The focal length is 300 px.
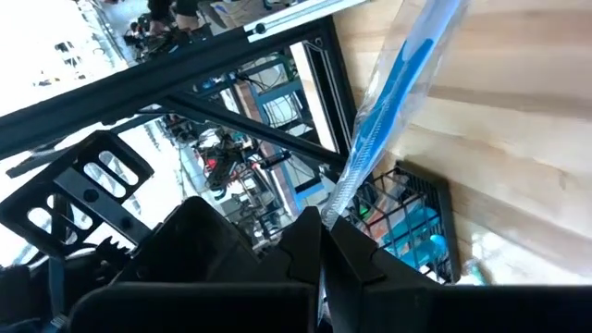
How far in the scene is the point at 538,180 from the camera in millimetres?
218

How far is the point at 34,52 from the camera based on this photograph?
3275 mm

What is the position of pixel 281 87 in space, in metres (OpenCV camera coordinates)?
(-0.072, -0.367, 1.345)

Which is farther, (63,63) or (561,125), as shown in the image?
(63,63)

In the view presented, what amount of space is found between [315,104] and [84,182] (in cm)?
46.5

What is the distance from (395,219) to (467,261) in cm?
10.6

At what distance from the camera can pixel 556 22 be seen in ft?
0.54

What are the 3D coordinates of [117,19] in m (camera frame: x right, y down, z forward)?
(-2.096, -1.735, 3.440)

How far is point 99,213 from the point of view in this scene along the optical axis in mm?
141

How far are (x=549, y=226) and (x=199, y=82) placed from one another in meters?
0.36

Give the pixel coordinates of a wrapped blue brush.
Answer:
(393, 88)

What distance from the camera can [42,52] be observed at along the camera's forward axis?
10.833ft

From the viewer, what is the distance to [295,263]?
0.06 meters

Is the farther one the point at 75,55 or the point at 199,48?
the point at 75,55

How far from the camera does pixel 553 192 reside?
0.21 meters

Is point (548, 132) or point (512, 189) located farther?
point (512, 189)

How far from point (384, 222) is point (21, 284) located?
0.968 ft

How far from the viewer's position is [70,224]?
137 millimetres
